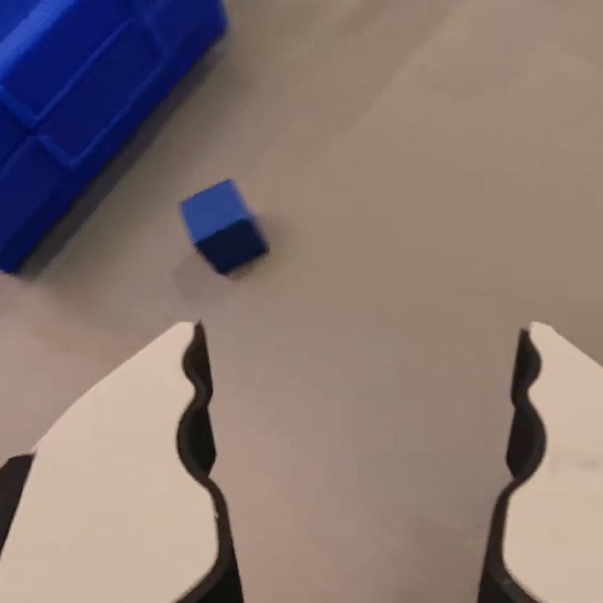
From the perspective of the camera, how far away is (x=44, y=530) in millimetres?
77

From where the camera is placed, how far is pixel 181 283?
0.923ft

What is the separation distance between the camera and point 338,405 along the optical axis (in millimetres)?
223

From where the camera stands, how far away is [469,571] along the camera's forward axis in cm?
17.6

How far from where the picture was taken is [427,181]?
0.264 metres

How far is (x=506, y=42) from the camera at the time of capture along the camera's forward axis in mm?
291

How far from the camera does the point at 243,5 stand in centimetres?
37.8

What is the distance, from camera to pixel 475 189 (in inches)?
9.98

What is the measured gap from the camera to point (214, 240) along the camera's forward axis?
259 mm
